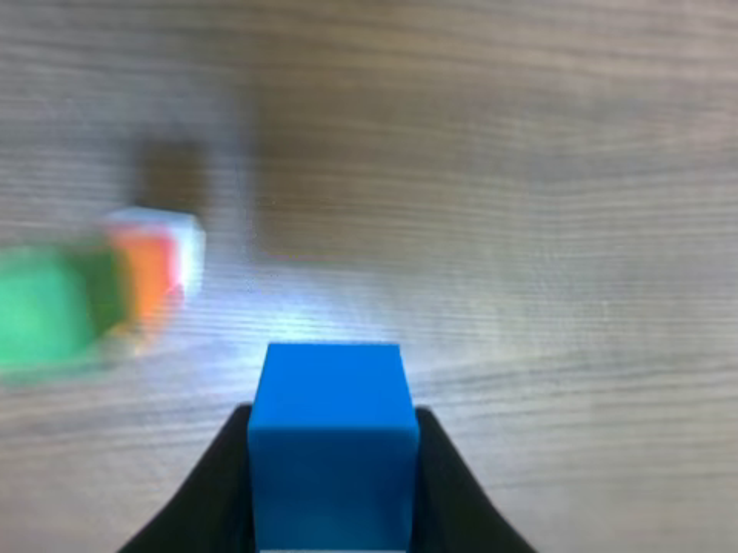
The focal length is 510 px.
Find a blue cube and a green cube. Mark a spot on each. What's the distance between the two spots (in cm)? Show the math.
Blue cube: at (334, 435), depth: about 7.6 cm
Green cube: at (40, 292), depth: about 11.0 cm
Offset in the image plane: about 6.8 cm
Depth offset = 11.0 - 7.6 = 3.4 cm
Straight-line distance = sqrt(offset in the image plane^2 + depth offset^2) = sqrt(6.8^2 + 3.4^2) = 7.6 cm
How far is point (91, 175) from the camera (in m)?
0.205
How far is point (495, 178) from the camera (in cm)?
20.4
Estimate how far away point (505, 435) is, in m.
0.231
